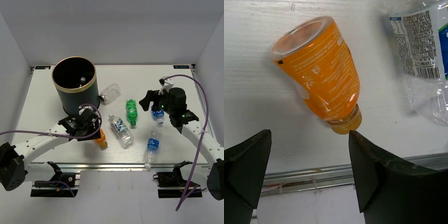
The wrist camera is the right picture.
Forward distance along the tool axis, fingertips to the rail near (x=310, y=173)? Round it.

It's 2 centimetres.

